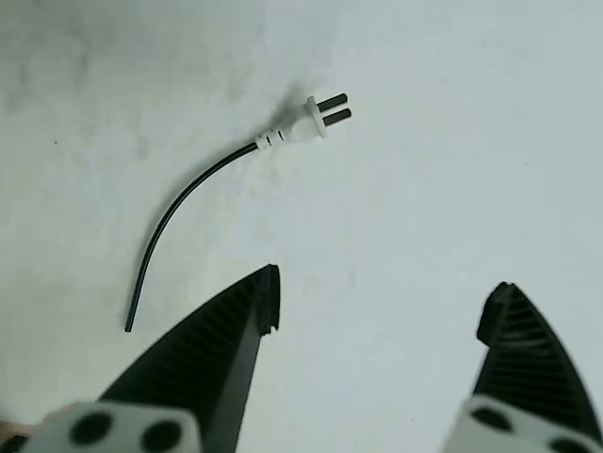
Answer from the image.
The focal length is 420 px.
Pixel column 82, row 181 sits 214 mm from the camera.
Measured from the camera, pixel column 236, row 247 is 240 mm away.
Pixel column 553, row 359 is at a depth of 90 mm.
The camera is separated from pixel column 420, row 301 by 278 mm.
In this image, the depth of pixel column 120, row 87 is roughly 209 mm.
